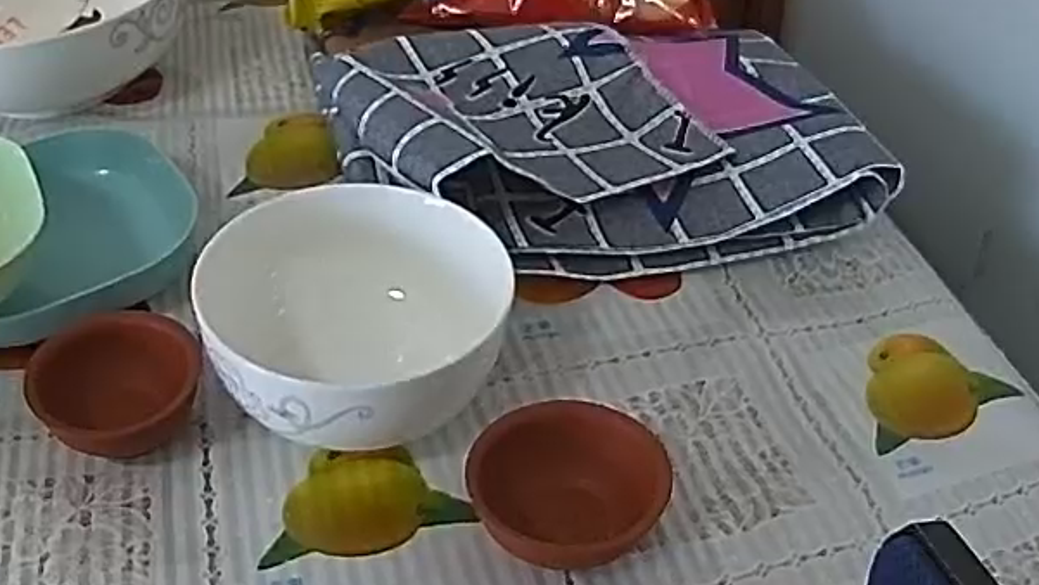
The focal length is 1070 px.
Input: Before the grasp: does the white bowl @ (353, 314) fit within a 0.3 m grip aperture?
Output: yes
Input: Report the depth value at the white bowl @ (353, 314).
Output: Its depth is about 44.3 cm.
